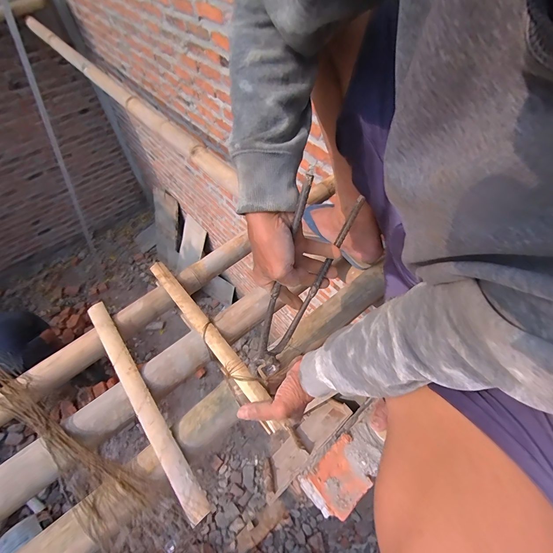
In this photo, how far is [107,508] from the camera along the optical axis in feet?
1.262

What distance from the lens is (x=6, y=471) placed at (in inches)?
16.49

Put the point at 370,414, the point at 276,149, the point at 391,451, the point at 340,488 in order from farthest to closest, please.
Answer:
1. the point at 370,414
2. the point at 340,488
3. the point at 276,149
4. the point at 391,451

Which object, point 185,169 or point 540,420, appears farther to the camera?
point 185,169

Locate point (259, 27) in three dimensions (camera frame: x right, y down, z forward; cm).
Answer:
(-1.6, -24.1, 28.9)

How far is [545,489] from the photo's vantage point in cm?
20.1

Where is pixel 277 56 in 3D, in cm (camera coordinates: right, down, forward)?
(0.1, -22.3, 30.2)

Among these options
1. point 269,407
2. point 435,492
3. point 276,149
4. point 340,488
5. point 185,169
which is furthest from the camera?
point 185,169

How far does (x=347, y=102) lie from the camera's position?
0.403m

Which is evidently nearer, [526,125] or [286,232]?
[526,125]

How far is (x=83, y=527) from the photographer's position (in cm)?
37.3

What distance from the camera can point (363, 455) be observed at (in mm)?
526

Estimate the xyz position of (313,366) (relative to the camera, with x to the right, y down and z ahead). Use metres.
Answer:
(0.052, 0.126, 0.420)

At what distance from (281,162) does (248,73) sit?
0.300 ft

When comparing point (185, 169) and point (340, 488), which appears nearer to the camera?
point (340, 488)

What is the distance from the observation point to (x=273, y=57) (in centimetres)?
30.1

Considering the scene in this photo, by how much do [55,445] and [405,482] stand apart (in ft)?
1.569

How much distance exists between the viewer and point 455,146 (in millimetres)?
190

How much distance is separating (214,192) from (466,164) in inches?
83.52

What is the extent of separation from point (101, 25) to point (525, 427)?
110.11 inches

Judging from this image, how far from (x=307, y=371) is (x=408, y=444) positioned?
0.181m

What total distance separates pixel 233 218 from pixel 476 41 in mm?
1950

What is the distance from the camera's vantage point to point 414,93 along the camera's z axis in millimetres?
188
